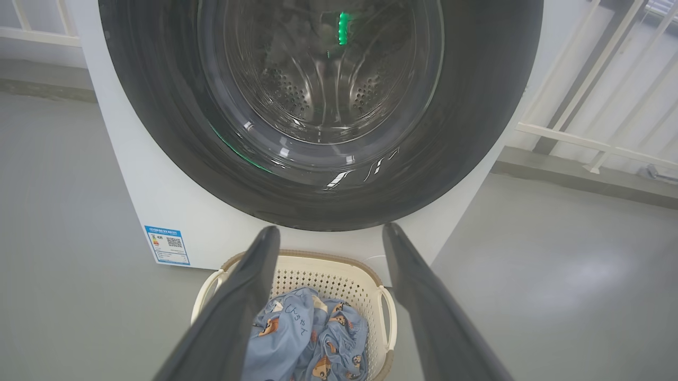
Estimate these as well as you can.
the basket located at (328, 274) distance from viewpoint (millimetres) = 513
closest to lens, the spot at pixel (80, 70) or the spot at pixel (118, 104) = spot at pixel (118, 104)
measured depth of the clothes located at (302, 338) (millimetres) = 411
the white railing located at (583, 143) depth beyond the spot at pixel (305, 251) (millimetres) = 690
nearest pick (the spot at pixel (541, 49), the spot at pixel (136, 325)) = spot at pixel (541, 49)
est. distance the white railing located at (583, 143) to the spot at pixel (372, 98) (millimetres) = 1379
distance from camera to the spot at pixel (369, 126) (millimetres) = 399
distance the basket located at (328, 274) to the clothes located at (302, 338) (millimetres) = 127
